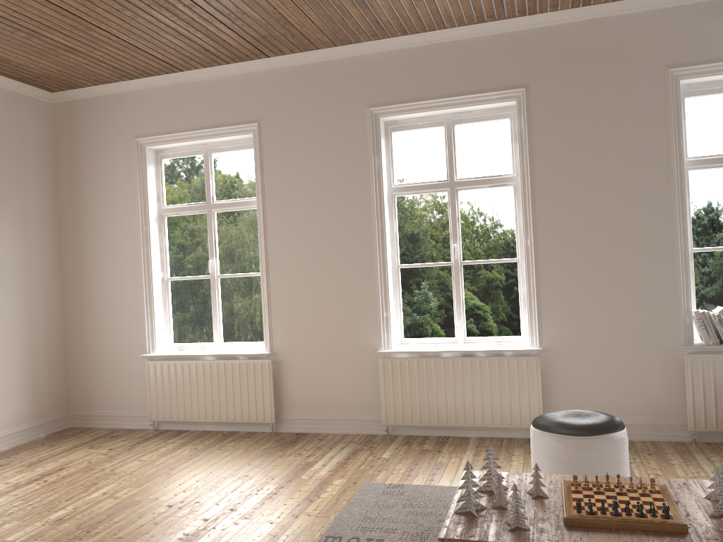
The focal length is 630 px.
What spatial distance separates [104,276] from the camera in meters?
5.70

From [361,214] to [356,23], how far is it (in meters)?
1.42

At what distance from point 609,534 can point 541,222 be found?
2.71m

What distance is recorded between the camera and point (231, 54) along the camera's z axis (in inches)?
197

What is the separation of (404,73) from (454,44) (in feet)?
1.41

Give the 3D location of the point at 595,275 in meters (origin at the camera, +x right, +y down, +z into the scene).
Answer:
(1.69, 0.03, 4.51)

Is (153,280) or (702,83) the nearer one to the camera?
(702,83)

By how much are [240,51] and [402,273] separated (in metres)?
2.19

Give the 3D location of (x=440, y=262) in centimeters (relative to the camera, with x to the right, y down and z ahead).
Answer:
(63, -7, 504)

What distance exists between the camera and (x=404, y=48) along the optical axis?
4.88 metres

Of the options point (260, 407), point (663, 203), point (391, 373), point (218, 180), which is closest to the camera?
point (663, 203)

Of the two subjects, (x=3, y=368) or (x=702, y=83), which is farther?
(x=3, y=368)

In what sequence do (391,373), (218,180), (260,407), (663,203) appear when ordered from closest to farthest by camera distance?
(663,203)
(391,373)
(260,407)
(218,180)

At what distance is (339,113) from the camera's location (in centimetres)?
504

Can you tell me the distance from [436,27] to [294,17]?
109 centimetres

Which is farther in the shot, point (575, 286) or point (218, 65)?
point (218, 65)

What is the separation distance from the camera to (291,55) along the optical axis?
16.7 feet

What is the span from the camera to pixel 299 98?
16.9 feet

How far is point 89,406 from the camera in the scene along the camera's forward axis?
18.9ft

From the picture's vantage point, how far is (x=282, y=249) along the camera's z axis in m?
5.20

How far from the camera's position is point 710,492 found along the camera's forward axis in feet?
8.40

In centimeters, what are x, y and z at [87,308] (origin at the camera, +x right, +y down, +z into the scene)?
(-252, 35, 576)

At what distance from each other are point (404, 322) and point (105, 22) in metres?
3.10
